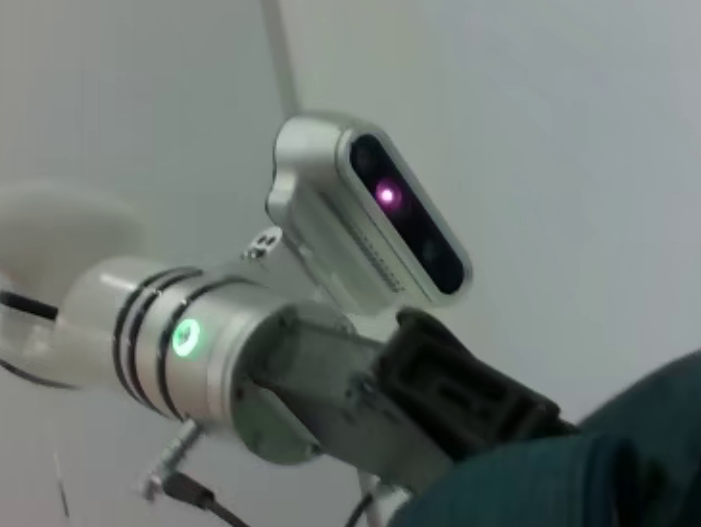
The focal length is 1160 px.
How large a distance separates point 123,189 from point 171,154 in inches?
2.99

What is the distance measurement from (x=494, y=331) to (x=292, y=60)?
0.504 meters

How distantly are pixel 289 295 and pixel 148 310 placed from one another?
58 mm

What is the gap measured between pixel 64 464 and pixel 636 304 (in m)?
0.881

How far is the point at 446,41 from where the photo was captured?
40.51 inches

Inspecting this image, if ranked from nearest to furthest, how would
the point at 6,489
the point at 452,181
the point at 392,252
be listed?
the point at 392,252, the point at 452,181, the point at 6,489

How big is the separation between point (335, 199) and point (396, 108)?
0.682 m

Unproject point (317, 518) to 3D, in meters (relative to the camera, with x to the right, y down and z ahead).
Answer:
(-0.043, 0.336, 1.528)

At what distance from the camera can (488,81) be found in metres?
0.975

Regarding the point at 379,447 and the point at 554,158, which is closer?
the point at 379,447

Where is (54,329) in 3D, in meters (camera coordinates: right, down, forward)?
(-0.135, 0.030, 0.533)

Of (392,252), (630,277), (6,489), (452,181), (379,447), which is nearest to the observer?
(379,447)

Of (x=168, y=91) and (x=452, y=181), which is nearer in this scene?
(x=452, y=181)

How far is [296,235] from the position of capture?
1.596 feet

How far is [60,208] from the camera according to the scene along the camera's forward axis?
56.1cm

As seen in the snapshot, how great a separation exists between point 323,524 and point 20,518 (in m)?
0.384

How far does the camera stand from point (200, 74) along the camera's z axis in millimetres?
1523

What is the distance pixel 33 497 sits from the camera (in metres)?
1.470

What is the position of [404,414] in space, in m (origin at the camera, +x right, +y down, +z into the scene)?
(0.016, 0.045, 0.349)

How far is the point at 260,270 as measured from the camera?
1.561 ft

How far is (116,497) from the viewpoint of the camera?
1490 millimetres

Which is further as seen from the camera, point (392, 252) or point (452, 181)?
point (452, 181)

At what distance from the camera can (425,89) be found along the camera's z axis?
1082 mm
